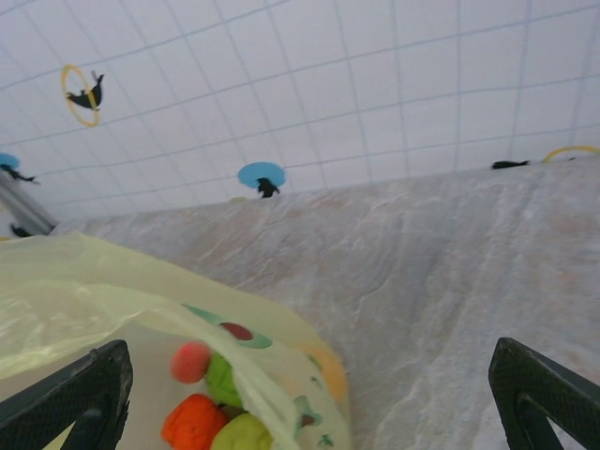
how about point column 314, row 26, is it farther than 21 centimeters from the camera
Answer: yes
